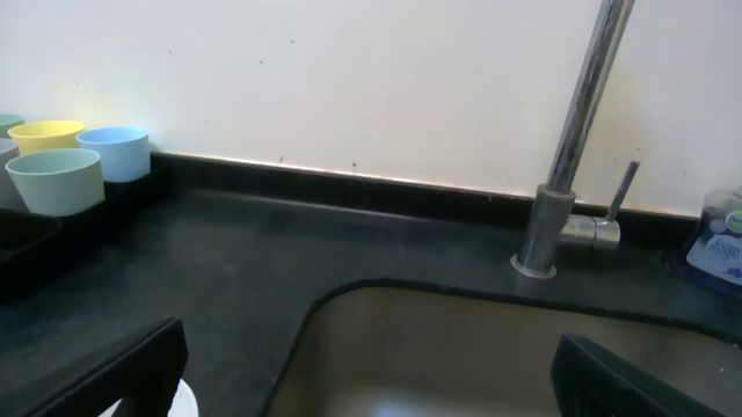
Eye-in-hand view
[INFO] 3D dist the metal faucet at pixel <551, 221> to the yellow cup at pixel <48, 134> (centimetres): 63
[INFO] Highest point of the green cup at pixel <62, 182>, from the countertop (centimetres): 9
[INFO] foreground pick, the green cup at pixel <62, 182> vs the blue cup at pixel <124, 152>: green cup
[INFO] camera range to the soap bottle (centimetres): 41
